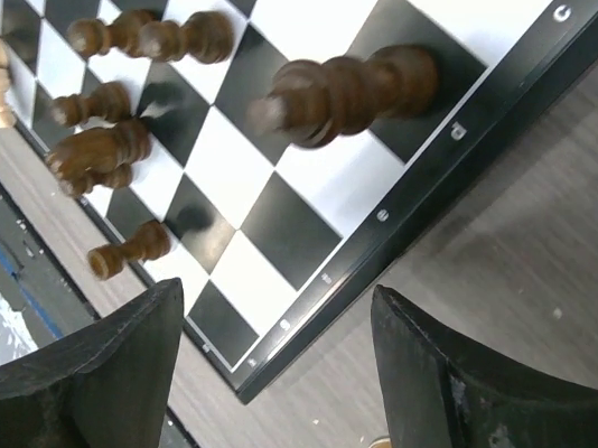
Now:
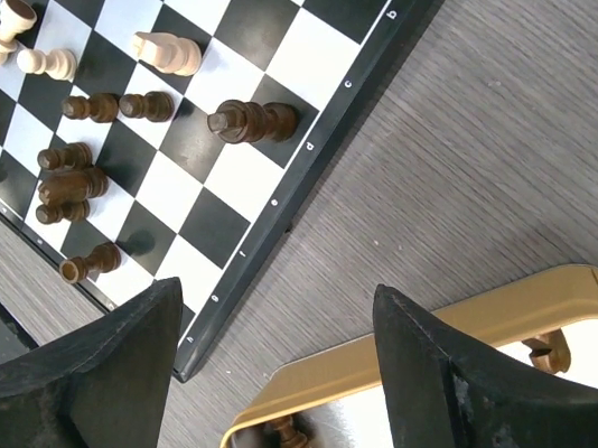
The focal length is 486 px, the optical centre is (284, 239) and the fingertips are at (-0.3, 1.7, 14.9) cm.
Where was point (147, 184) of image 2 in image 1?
[198, 153]
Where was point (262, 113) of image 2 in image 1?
[367, 79]
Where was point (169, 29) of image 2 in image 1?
out of view
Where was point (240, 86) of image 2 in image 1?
[343, 5]
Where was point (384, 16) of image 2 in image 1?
out of view
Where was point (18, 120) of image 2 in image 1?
[47, 43]
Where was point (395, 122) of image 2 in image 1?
out of view
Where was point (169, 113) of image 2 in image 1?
[226, 49]
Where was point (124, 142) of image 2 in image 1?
[169, 88]
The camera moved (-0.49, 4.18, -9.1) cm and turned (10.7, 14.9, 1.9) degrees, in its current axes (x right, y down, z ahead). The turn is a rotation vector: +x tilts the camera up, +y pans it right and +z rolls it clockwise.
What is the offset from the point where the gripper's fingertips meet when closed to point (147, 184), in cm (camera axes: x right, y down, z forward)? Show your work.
Same point in image 1: (198, 153)
Lens distortion: small
Corrected for the turn = (198, 153) rotated by (-10.7, -14.9, -1.9) degrees = (59, 247)
Disparity in x = 59 − 147 = -88 px
Pixels from centre = 59 − 284 = -225 px
Depth = (focal length × move right − pixels from centre × move ahead) ÷ disparity = (486 × (-0.49) − (-225) × (-9.1)) ÷ (-88) = (-238.14 − 2047.5) ÷ (-88) = -2285.64 ÷ (-88) = 26.0 cm
Right of the camera = (x − centre x) × depth ÷ focal length = (147 − 284) × 26.0 ÷ 486 = -7.3 cm
Down from the camera = (y − centre y) × depth ÷ focal length = (184 − 239) × 26.0 ÷ 486 = -2.9 cm
From the fingertips = (right, down, depth) − fingertips = (-7.3, -2.9, 26.0) − (-0.3, 1.7, 14.9) = (-7.0, -4.6, 11.1) cm
Between the fingers? no
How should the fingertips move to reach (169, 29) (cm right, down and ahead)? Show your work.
Same point in image 1: out of view, so can't triangulate
Depth by eye ≈ 23.3 cm
Right of the camera = (x − centre x) × depth ÷ focal length = (169 − 284) × 23.3 ÷ 486 = -5.5 cm
Down from the camera = (y − centre y) × depth ÷ focal length = (29 − 239) × 23.3 ÷ 486 = -10.1 cm
From the fingertips = (right, down, depth) − fingertips = (-5.5, -10.1, 23.3) − (-0.3, 1.7, 14.9) = (-5.2, -11.8, 8.4) cm
Between the fingers? no
